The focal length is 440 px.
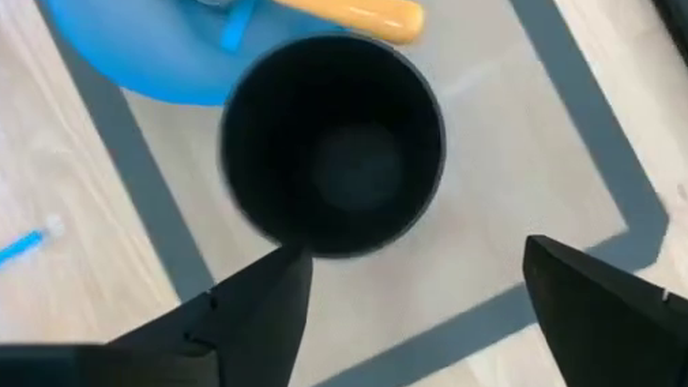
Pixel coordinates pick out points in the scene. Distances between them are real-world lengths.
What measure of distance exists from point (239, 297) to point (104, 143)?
264mm

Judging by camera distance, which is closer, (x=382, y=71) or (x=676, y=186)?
(x=382, y=71)

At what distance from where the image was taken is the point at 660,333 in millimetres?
59

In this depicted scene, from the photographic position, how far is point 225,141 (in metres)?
0.148

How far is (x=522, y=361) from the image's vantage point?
26.4cm

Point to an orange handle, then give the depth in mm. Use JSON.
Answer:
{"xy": [344, 10], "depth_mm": 188}

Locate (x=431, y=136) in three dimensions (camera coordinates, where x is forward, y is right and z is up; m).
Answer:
(0.152, 0.031, 0.020)

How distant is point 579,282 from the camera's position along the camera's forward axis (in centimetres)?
7.9

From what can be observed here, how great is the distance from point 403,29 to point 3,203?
28.8cm

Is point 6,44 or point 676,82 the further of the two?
point 6,44

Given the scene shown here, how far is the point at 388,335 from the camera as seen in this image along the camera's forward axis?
27.4cm

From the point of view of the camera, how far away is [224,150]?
148 mm

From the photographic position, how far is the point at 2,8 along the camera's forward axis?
0.300 m

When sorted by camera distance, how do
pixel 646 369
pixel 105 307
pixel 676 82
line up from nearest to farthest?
pixel 646 369, pixel 676 82, pixel 105 307

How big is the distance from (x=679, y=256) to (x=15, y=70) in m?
0.438

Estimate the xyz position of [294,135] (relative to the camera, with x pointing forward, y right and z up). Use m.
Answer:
(0.218, -0.024, 0.029)

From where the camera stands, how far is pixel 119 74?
8.68 inches

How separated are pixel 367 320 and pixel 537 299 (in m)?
0.189
